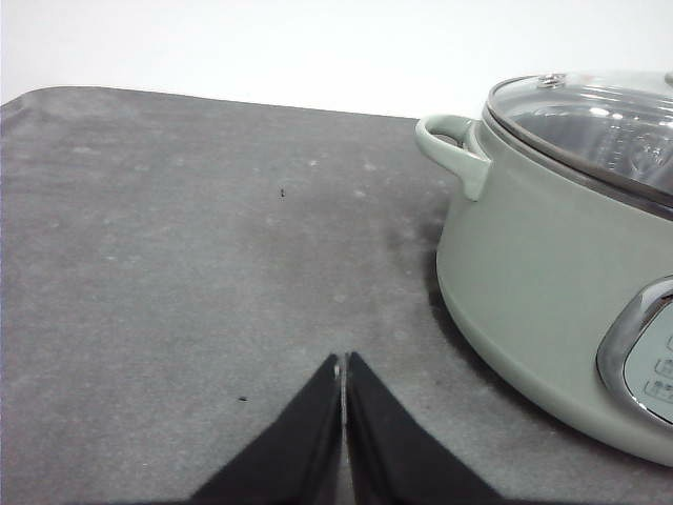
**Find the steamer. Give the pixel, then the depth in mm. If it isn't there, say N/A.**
(557, 305), 223 mm

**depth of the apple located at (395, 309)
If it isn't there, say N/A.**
N/A

